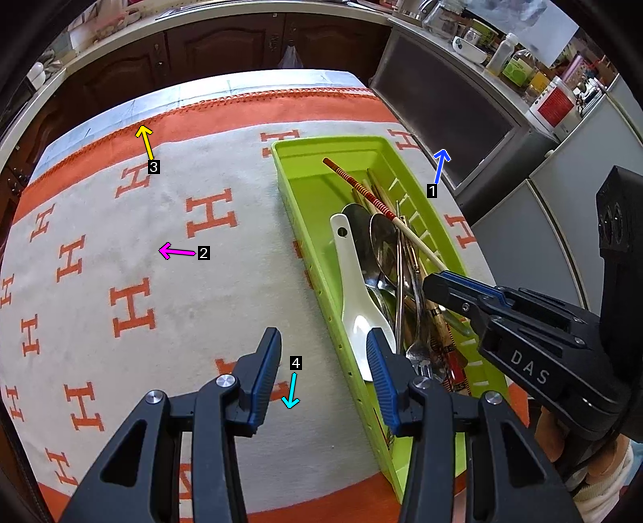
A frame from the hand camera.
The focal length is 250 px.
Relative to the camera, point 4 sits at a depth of 16 cm.
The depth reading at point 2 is 18 cm.
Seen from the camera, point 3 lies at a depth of 23 cm.
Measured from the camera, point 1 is 59 cm away.
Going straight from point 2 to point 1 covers 73 cm.
